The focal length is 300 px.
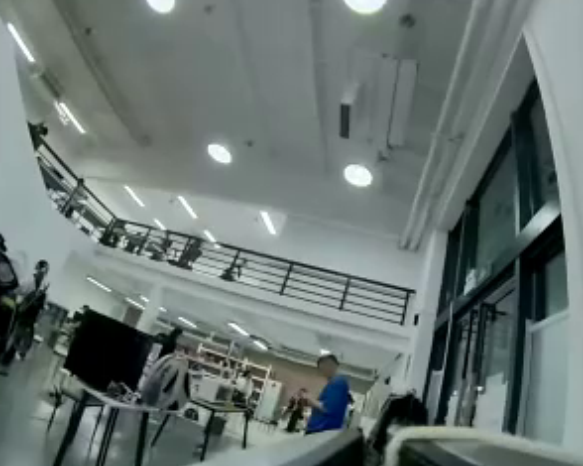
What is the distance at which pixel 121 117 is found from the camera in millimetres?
8663

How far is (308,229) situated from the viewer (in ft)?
27.213

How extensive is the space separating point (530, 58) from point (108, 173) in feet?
37.946

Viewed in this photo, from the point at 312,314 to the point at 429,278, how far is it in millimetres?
2548

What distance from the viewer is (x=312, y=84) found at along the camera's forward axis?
5.769m

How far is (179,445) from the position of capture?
3722 millimetres

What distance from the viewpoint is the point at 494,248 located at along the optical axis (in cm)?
311.8

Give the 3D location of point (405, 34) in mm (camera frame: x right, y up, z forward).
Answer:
(1589, 3186, 4178)

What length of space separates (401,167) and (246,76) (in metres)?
3.741

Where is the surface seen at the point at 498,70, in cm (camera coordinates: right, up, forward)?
(236.4, 212.0, 296.3)

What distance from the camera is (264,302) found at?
661.1 cm

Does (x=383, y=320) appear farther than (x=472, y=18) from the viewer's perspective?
Yes

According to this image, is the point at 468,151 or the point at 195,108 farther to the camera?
the point at 195,108

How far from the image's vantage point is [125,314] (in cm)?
923.7

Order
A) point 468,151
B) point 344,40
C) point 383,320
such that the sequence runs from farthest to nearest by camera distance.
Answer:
point 383,320 → point 344,40 → point 468,151

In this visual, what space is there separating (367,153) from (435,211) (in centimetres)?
192.3

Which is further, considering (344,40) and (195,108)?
(195,108)

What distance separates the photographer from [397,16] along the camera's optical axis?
4038 mm

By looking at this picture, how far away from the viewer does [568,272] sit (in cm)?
91.1

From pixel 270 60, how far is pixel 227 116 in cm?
198.5

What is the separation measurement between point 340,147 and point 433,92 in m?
2.438

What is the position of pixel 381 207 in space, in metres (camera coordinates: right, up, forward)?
(2.220, 0.689, 7.364)

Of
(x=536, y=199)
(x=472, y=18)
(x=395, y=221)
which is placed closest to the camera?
(x=536, y=199)
